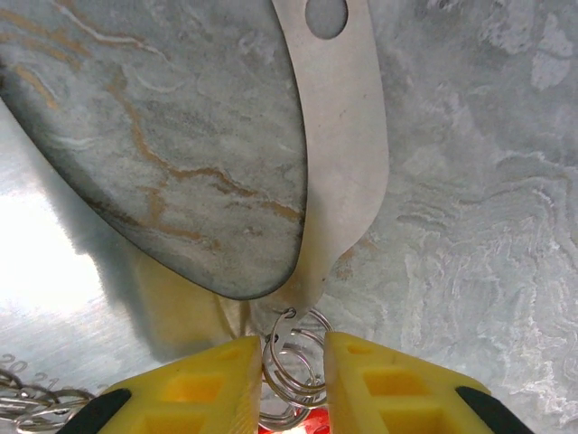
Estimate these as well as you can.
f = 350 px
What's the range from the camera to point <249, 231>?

9 cm

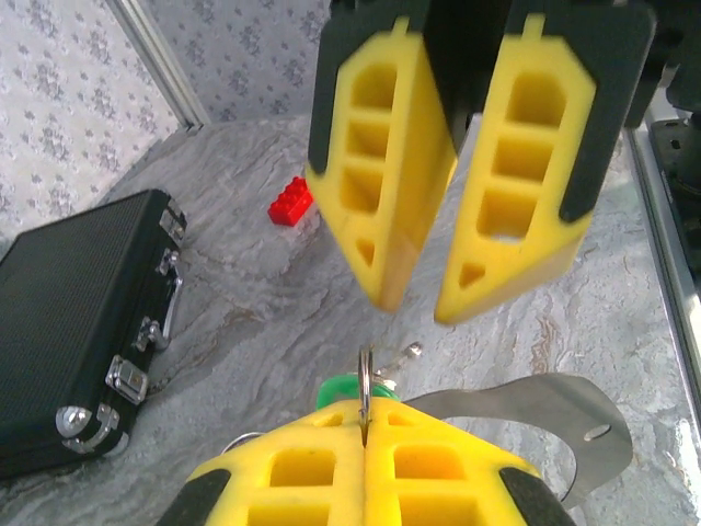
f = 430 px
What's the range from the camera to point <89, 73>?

67 cm

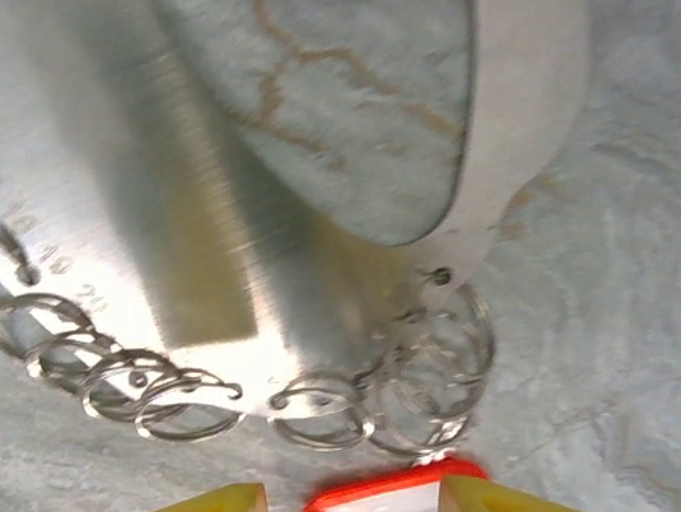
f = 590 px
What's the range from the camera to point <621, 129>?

11 cm

